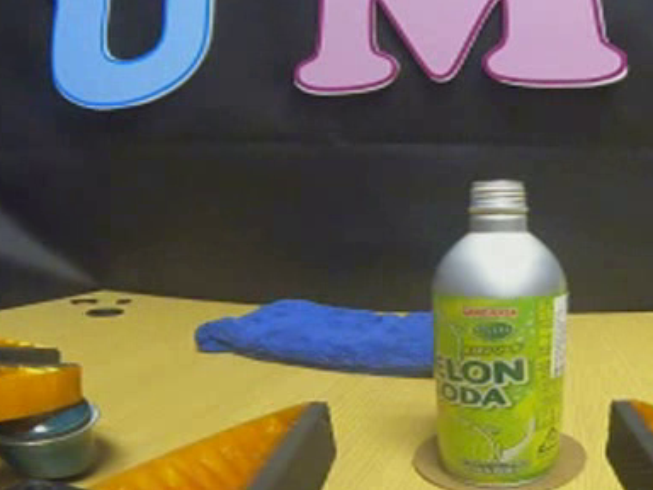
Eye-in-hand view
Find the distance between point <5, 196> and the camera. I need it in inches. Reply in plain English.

Close to 28.6 inches.

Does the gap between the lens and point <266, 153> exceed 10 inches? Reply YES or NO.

YES.

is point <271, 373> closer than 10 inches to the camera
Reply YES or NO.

NO.

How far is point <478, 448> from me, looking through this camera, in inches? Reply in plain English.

10.1 inches or so.

